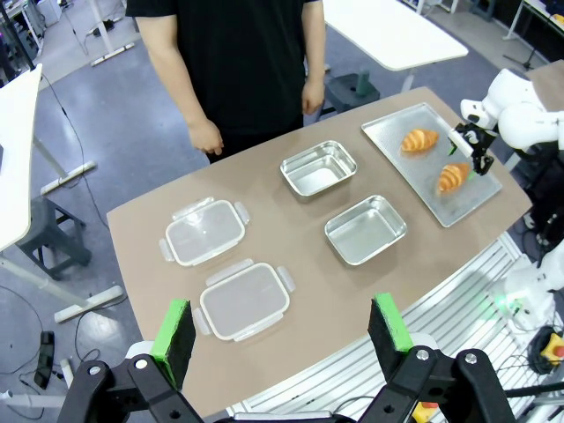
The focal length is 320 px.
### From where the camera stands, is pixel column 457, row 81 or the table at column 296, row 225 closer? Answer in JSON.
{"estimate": "table at column 296, row 225"}

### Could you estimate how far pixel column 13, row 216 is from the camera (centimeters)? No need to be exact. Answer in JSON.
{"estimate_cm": 81}

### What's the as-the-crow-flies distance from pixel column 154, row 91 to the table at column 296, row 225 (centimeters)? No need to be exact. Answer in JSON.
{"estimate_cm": 221}

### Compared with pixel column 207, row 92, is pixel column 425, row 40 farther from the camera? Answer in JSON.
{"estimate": true}

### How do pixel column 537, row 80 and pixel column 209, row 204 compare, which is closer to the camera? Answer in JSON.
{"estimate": "pixel column 209, row 204"}

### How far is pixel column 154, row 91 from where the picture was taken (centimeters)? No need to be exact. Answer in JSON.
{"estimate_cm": 239}

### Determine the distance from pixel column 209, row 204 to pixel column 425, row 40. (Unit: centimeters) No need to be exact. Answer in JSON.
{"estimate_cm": 128}

